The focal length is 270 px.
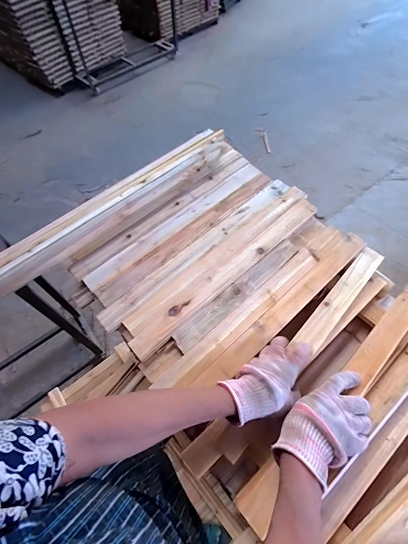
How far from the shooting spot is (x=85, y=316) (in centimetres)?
200.5

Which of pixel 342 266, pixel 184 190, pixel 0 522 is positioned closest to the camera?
pixel 0 522

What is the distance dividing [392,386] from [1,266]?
70.9 cm

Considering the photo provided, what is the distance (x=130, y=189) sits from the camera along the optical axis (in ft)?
1.938

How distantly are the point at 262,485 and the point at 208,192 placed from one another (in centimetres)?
55.3

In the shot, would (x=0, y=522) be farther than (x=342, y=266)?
No

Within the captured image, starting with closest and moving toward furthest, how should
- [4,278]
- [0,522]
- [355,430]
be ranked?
[0,522]
[355,430]
[4,278]

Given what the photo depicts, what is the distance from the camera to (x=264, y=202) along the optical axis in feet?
2.056

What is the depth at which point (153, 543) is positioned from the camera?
0.246 m

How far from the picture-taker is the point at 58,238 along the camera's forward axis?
0.529 metres

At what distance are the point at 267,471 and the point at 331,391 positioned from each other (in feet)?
0.488

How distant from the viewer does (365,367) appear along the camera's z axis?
1.478ft

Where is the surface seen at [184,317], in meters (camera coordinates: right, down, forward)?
(-0.035, 0.083, 0.504)

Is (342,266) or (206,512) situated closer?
(342,266)

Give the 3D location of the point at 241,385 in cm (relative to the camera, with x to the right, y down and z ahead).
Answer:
(5.7, 17.0, 40.9)

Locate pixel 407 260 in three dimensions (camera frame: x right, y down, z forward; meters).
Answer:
(1.675, -0.097, 2.247)

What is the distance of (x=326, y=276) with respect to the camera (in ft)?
1.785

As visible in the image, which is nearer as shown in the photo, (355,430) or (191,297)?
(355,430)

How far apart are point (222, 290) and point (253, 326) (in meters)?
0.090

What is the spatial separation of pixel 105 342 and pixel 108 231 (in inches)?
66.50

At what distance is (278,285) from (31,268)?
1.547ft

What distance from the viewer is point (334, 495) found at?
1.282 feet

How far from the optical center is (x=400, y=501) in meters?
0.380
